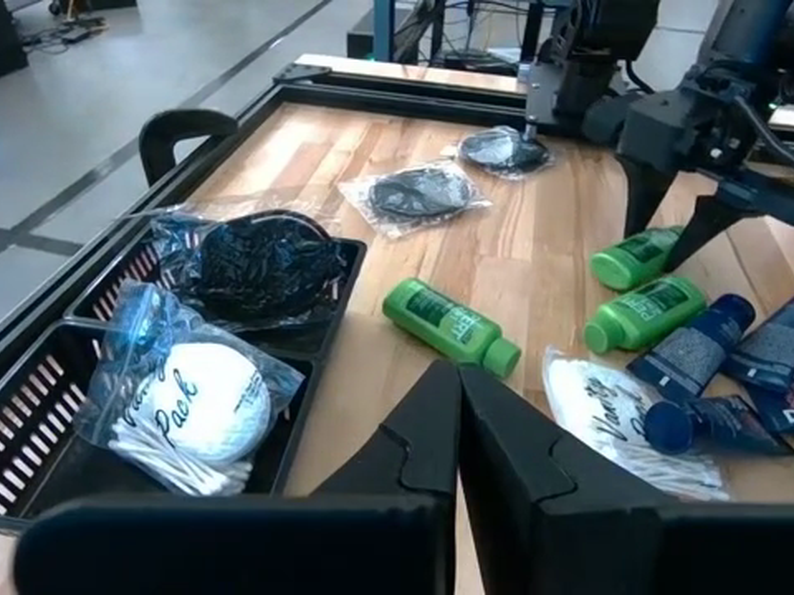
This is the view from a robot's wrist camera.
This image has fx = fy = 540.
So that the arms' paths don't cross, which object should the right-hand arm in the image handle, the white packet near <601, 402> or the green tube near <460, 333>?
the white packet

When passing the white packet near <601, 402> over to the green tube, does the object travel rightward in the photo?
no

